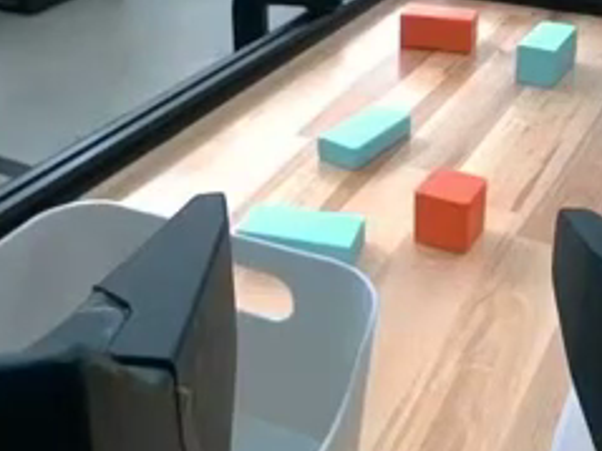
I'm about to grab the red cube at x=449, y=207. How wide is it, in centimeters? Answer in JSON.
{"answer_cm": 3.6}
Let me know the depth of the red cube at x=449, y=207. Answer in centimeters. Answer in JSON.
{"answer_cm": 41.3}
